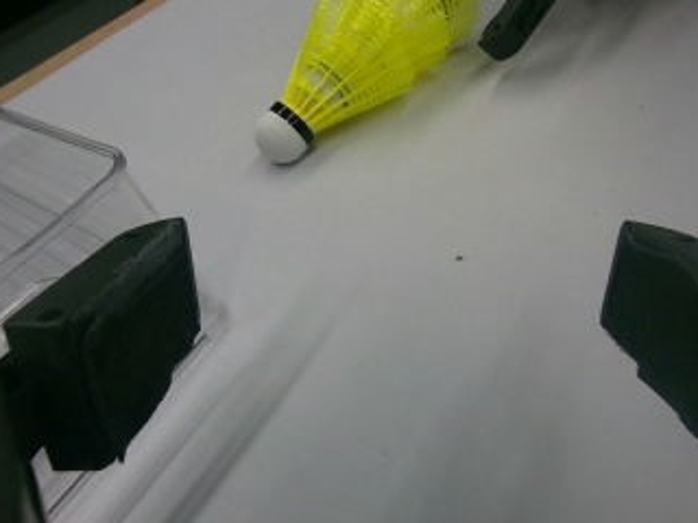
Operator: How big is the depth gap between the tray at (x=3, y=219) and the shuttlecock at (x=363, y=66)?
[A] 3.6 centimetres
[B] 2.5 centimetres
Robot: A
Operator: What distance separates the surface at (x=694, y=140) from the camera?
[A] 11.1 centimetres
[B] 19.6 centimetres
Robot: B
Operator: Which is closer: the surface at (x=313, y=251), the surface at (x=343, y=114)?
[A] the surface at (x=313, y=251)
[B] the surface at (x=343, y=114)
Robot: A
Operator: What's the extra depth of the surface at (x=550, y=203) beyond the surface at (x=29, y=356)?
[A] 5.2 centimetres
[B] 8.1 centimetres
[C] 12.7 centimetres
[D] 3.3 centimetres
Robot: C
Operator: Quick one: depth of the surface at (x=134, y=49)?
[A] 39.8 centimetres
[B] 73.3 centimetres
Robot: A
Operator: the depth at the surface at (x=262, y=428)?
[A] 29.7 centimetres
[B] 55.2 centimetres
[C] 15.9 centimetres
[D] 8.6 centimetres
Robot: C
Operator: how far the shuttlecock at (x=363, y=66) from the surface at (x=550, y=203)
[A] 42.3 centimetres
[B] 11.4 centimetres
[C] 21.9 centimetres
Robot: B
Operator: How far are the surface at (x=694, y=140) and the tray at (x=3, y=219) from each other?
[A] 57.5 centimetres
[B] 35.2 centimetres
Robot: B
